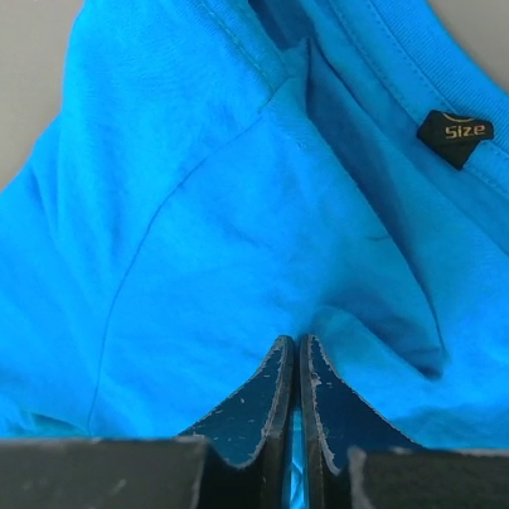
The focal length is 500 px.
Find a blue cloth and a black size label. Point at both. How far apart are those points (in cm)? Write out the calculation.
Blue cloth: pixel (231, 187), depth ≈ 16.0 cm
Black size label: pixel (452, 135), depth ≈ 14.0 cm
Gap across the image ≈ 6.7 cm
Depth gap = 16.0 - 14.0 = 2.0 cm
Total distance = √(gap across the image² + depth gap²) = √(6.7² + 2.0²) = 7.0 cm
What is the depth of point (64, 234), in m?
0.191
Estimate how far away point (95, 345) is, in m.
0.219
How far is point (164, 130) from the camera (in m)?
0.155
